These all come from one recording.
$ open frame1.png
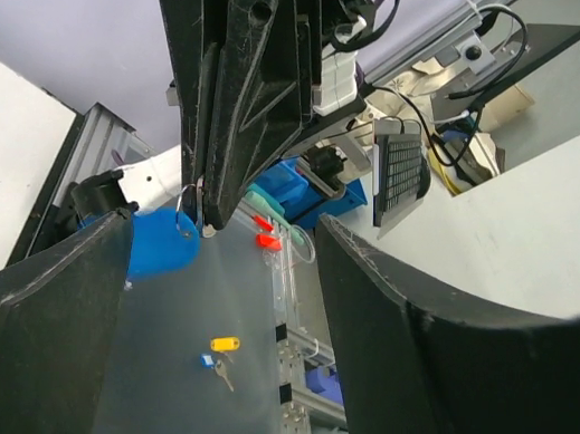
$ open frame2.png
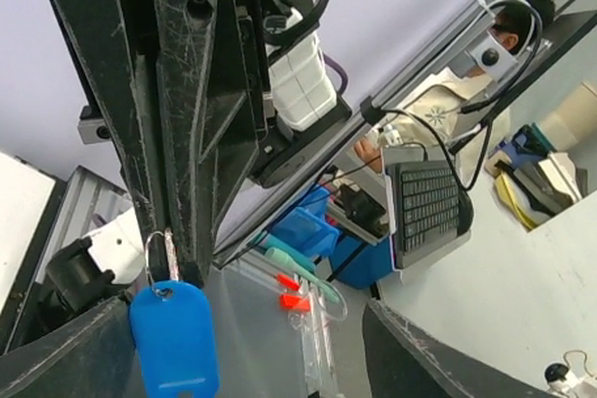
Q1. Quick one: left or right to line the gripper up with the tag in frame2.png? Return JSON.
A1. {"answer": "left"}

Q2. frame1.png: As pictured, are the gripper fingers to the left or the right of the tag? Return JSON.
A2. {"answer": "right"}

